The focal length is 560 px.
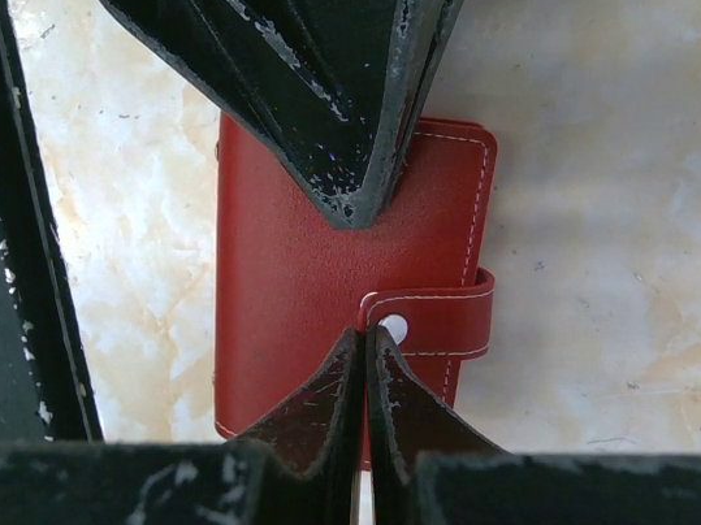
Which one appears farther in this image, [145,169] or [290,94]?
[145,169]

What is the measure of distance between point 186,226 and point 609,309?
0.439 ft

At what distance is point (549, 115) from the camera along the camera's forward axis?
15.2 cm

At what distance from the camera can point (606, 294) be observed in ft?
0.54

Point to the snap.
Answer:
(392, 326)

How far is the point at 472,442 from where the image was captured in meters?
0.08

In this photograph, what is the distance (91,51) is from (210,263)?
72mm

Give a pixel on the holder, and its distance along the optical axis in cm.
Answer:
(312,309), 15.8 cm

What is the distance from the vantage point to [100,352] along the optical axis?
0.667ft

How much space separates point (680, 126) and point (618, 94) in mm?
19

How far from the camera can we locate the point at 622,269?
162 millimetres

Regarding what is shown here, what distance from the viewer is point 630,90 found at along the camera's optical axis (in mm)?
146

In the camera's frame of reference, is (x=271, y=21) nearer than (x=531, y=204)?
Yes

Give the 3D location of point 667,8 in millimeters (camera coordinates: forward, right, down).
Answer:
(139, 82, -65)

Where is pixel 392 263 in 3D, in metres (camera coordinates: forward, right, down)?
(0.150, 0.011, 0.000)

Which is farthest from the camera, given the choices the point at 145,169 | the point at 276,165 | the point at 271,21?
the point at 145,169

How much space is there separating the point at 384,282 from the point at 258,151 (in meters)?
0.05

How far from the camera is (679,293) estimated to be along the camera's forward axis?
16.1 centimetres

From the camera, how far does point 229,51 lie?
112 mm
